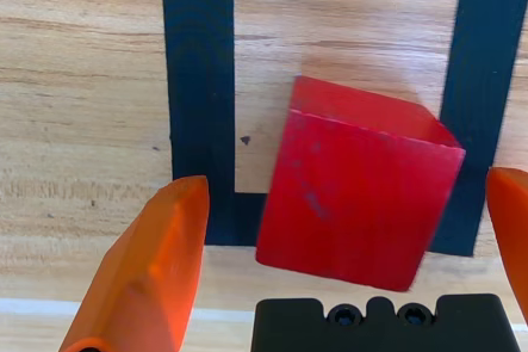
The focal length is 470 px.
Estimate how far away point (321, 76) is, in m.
0.138
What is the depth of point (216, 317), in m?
0.170
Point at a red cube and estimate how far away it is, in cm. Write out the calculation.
Position in the image: (366, 166)
Edges: (275, 168), (444, 208)
Apparent span = √((444 − 275)² + (208 − 168)²) = 174 px
Physical span ≈ 3.9 cm
Depth = focal length × physical span ÷ apparent span = 470 × 3.9 ÷ 174 = 10.5 cm
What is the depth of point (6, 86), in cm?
13.8
